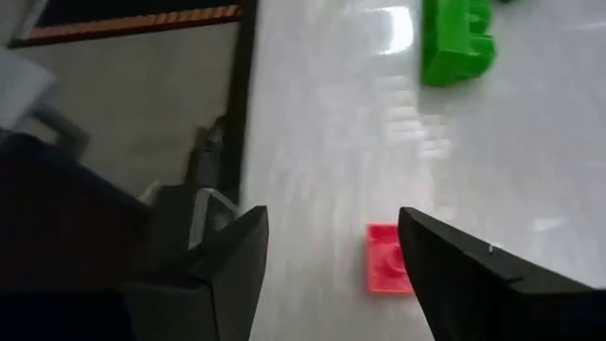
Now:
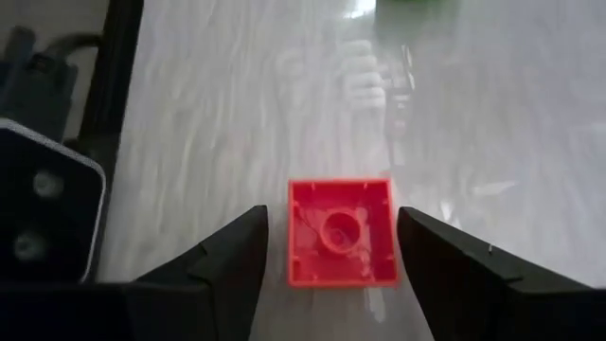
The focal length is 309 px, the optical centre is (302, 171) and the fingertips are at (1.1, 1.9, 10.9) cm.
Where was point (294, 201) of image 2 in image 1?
[372, 238]
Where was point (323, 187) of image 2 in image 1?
[390, 228]
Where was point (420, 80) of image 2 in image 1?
[457, 144]
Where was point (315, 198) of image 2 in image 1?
[385, 236]
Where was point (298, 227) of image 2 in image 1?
[374, 255]
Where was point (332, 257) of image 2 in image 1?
[395, 275]
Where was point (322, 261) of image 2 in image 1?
[389, 278]
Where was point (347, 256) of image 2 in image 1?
[405, 272]
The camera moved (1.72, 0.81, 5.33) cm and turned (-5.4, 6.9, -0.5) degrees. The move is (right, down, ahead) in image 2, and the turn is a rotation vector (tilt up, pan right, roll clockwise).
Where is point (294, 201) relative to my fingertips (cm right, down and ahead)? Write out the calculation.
Match in image 1: (372, 238)
Lens distortion: small
Corrected for the turn = (372, 238) rotated by (5.4, -6.9, 0.5) degrees = (332, 207)
Parallax in x = 332 - 294 = 38 px
Pixels from centre = 332 - 302 = 30 px
Depth = (focal length · move right - pixels from centre · move ahead) / parallax = (309 · 1.72 - 30 · 5.33) / 38 = (531.48 - 159.9) / 38 = 371.58 / 38 = 9.8 cm
Right of the camera = (x - centre x) · depth / focal length = (294 - 302) · 9.8 / 309 = -0.3 cm
Down from the camera = (y - centre y) · depth / focal length = (201 - 171) · 9.8 / 309 = 1.0 cm
Offset = (right, down, depth) - fingertips = (-0.3, 1.0, 9.8) - (1.1, 1.9, 10.9) = (-1.4, -0.9, -1.1) cm
Is that point where the fingertips would close? maybe
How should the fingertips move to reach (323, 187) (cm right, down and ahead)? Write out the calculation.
Match in image 1: (390, 228)
Lens distortion: small
Corrected for the turn = (390, 228) rotated by (5.4, -6.9, 0.5) degrees = (350, 198)
Parallax in x = 350 - 323 = 27 px
Pixels from centre = 350 - 302 = 48 px
Depth = (focal length · move right - pixels from centre · move ahead) / parallax = (309 · 1.72 - 48 · 5.33) / 27 = (531.48 - 255.84) / 27 = 275.64 / 27 = 10.2 cm
Right of the camera = (x - centre x) · depth / focal length = (323 - 302) · 10.2 / 309 = 0.7 cm
Down from the camera = (y - centre y) · depth / focal length = (187 - 171) · 10.2 / 309 = 0.5 cm
Offset = (right, down, depth) - fingertips = (0.7, 0.5, 10.2) - (1.1, 1.9, 10.9) = (-0.4, -1.4, -0.7) cm
Is that point where the fingertips would close? maybe
